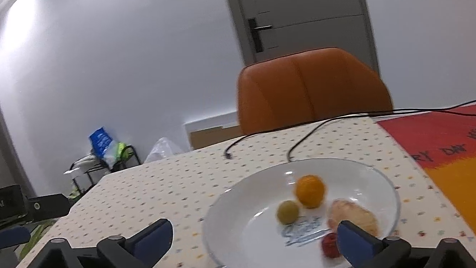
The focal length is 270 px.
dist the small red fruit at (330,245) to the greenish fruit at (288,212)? Approximately 0.071 m
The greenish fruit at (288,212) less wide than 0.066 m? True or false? True
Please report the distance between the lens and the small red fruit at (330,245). Approximately 0.230 m
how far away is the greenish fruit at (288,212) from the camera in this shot Approximately 0.291 m
